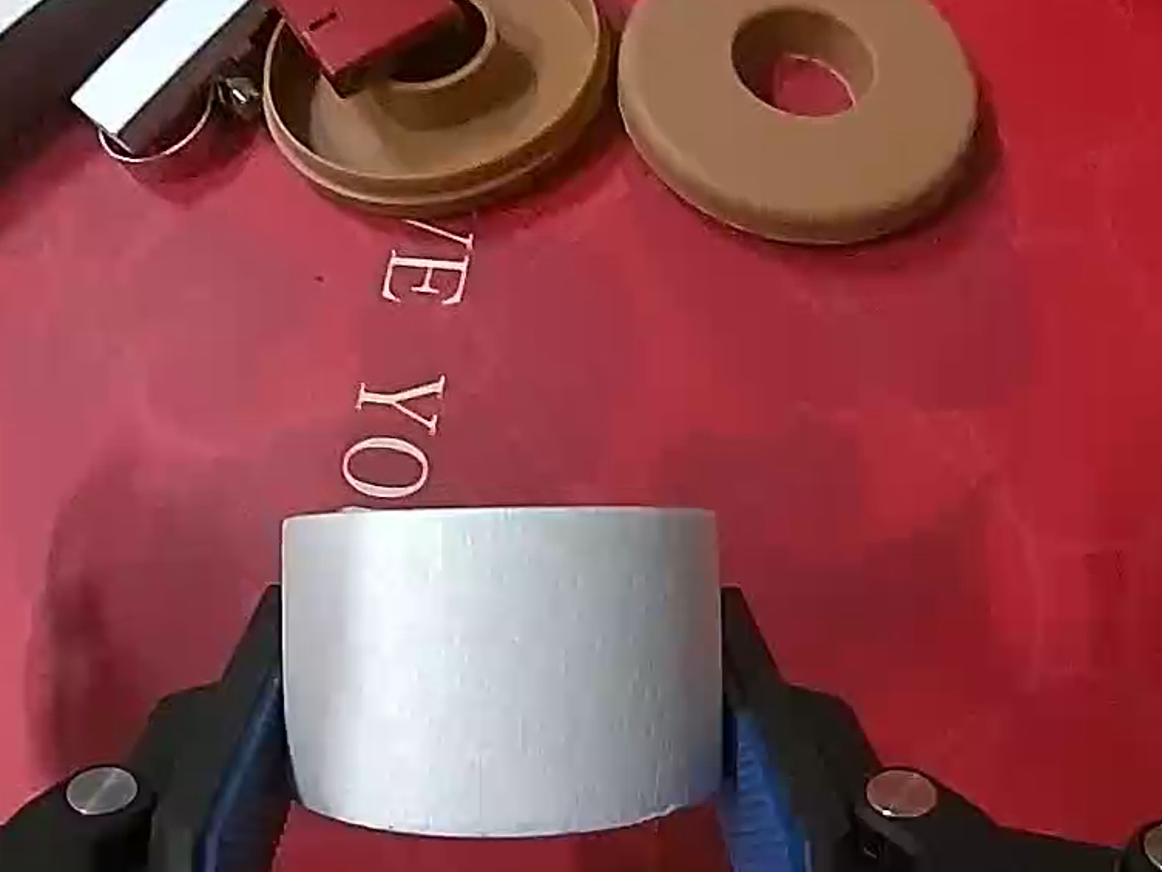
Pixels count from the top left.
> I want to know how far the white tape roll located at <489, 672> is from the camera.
~8 cm
